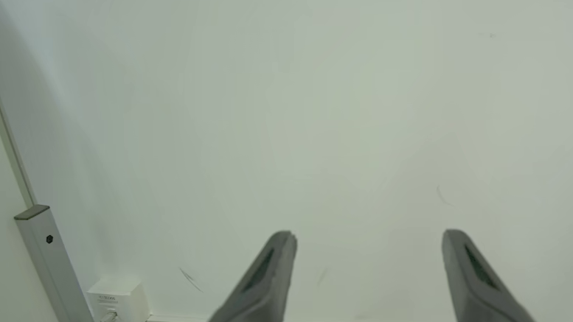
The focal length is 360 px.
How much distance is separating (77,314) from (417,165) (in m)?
0.613

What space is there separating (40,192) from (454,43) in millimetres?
781

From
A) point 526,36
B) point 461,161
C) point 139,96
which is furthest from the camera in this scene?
point 139,96

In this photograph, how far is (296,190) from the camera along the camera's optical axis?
2.080 ft

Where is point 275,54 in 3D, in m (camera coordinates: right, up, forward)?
(-0.013, 0.157, 0.579)

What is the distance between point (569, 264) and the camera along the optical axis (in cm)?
54.8

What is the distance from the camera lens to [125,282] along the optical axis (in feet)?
2.522

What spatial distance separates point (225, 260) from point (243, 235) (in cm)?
7.2

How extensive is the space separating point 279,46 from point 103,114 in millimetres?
326

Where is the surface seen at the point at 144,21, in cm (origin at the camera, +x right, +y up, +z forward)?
(-20.7, 20.5, 61.6)

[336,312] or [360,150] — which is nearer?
[360,150]

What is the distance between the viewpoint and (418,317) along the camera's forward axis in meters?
0.655

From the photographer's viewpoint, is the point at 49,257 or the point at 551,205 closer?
the point at 551,205

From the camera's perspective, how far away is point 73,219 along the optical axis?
76.6cm

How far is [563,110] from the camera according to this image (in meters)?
0.489

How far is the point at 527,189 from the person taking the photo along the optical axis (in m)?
0.534

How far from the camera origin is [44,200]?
765 millimetres

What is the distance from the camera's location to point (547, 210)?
0.533 meters

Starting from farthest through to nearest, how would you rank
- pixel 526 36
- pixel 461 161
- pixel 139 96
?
pixel 139 96
pixel 461 161
pixel 526 36

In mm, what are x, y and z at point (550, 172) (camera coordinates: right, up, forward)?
(425, -12, 516)

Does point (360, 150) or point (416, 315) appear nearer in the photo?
point (360, 150)

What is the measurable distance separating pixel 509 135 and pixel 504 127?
0.017 m

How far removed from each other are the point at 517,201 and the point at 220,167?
511mm
